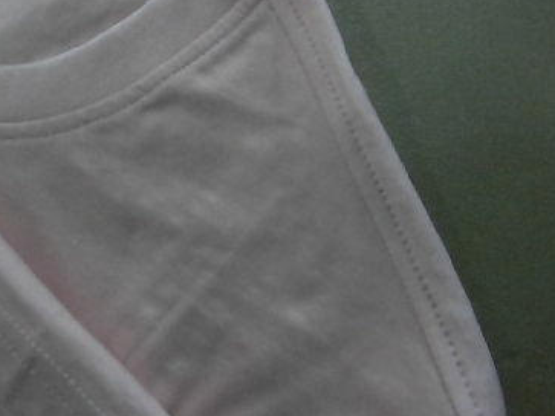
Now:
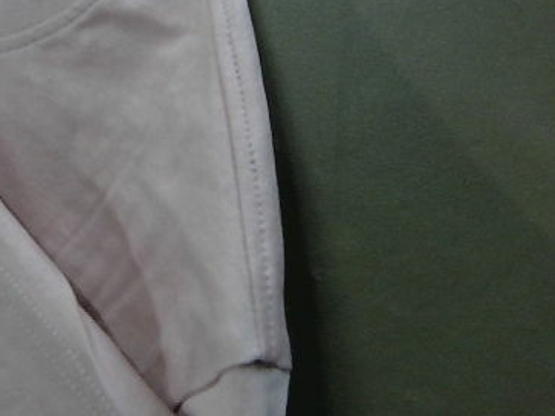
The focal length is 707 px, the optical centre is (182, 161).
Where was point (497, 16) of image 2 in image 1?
out of view
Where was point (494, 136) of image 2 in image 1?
out of view
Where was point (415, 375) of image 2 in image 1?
out of view
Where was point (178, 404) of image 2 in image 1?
out of view
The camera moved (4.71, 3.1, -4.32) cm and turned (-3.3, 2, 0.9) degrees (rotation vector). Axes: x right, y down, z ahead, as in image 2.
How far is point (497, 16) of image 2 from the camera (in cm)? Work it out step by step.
Match in image 1: out of view, so can't triangulate
Depth: about 18.7 cm
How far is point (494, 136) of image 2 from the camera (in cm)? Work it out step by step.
Match in image 1: out of view, so can't triangulate
Depth: about 18.5 cm
